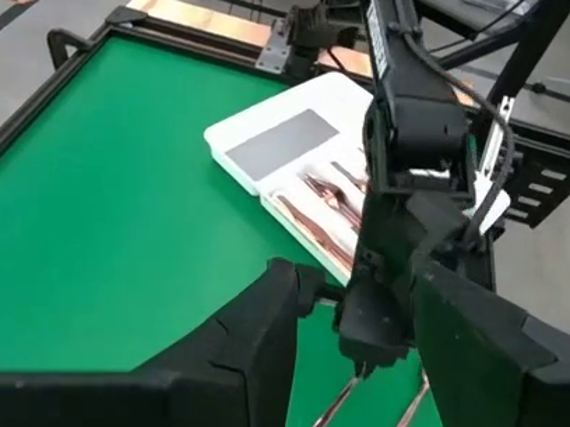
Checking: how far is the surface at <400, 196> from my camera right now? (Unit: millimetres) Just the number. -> 339
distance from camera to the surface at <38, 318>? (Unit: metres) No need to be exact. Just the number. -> 0.54
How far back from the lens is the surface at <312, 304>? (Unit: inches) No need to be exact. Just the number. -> 17
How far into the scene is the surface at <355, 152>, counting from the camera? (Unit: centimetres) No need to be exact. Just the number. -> 73
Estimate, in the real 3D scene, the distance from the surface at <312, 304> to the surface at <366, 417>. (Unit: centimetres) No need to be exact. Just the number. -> 19
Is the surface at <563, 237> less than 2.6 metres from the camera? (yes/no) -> yes
